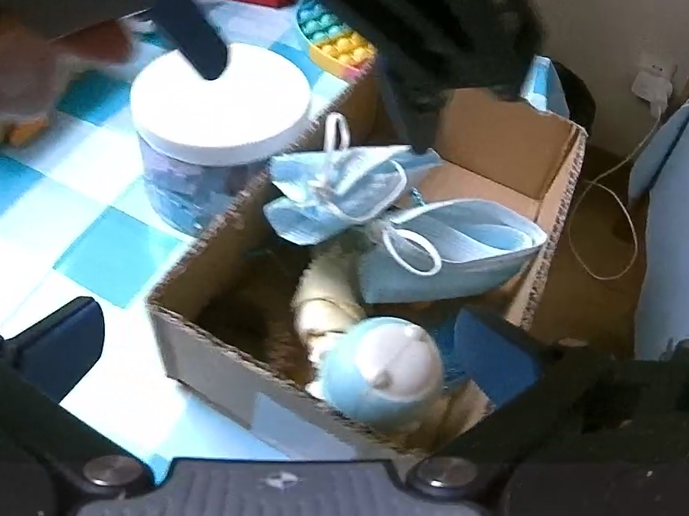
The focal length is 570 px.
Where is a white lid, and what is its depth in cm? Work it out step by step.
Location: (244, 115)
Edge pixels: (131, 115), (310, 95)
Size in the image = sqrt((310 - 131)**2 + (115 - 95)**2) = 180 px
Actual size ~ 9.7 cm
Depth = focal length * actual size / size in the image = 570 * 9.7 / 180 = 30.7 cm
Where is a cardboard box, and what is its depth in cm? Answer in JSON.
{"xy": [514, 156], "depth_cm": 34.2}
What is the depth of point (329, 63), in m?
0.46
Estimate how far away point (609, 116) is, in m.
1.16
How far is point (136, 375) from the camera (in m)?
0.26
